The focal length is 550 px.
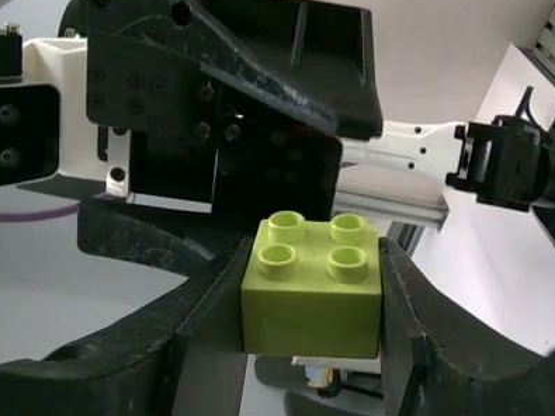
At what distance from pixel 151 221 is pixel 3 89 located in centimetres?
7.6

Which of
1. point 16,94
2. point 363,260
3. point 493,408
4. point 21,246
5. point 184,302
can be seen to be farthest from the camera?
point 21,246

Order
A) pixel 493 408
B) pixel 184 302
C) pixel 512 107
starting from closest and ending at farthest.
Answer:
pixel 493 408 → pixel 184 302 → pixel 512 107

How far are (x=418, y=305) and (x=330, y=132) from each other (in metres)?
0.056

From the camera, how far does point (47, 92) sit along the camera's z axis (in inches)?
9.05

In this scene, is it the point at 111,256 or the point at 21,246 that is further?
the point at 21,246

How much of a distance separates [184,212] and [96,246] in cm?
3.9

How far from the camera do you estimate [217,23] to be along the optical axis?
0.171 metres

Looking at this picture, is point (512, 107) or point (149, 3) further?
point (512, 107)

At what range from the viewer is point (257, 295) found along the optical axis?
0.391 ft

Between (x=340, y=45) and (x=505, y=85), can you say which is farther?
(x=505, y=85)

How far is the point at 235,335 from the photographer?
116 millimetres

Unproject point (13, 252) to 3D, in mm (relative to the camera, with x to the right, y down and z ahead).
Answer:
(-1354, 224, 3002)

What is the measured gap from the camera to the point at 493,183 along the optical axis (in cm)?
49.4

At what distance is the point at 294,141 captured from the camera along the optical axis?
0.220 metres

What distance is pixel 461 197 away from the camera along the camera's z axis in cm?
84.2

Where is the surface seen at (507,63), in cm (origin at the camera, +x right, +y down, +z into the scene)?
(32.8, -20.5, 74.7)

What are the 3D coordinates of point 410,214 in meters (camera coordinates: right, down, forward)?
(0.223, 0.010, 0.905)

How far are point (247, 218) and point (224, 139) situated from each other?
0.109 feet

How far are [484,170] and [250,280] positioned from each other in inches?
16.80

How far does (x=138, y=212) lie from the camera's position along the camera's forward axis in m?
0.217

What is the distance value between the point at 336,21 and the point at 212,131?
65 mm

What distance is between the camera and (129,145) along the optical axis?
0.750ft
